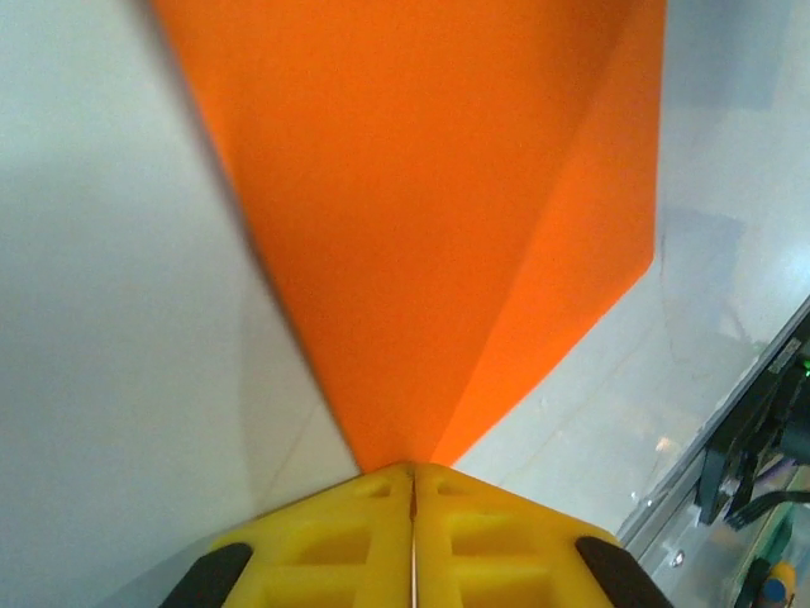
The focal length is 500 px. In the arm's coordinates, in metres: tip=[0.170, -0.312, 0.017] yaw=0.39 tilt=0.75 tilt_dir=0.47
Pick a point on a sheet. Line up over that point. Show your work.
Sheet: at (430, 215)
Going straight down, the gripper lands at: (405, 482)
Error right in the picture: about 0.005 m
Error up in the picture: about 0.051 m
Picture right, in the arm's axes = (cos(yaw), sin(yaw)) = (cos(0.39), sin(0.39)) = (0.925, 0.380)
Picture up, in the arm's axes = (-sin(yaw), cos(yaw)) = (-0.380, 0.925)
Move = error right * picture right + error up * picture up = 0.005 * (0.925, 0.380) + 0.051 * (-0.380, 0.925) = (-0.015, 0.049) m
Goal = tip + move = (0.170, -0.312) + (-0.015, 0.049) = (0.155, -0.263) m
Distance to move = sqrt((-0.015)^2 + 0.049^2) = 0.051 m
Lined up before the move (within 0.02 m)? 0.051 >= 0.02, so no
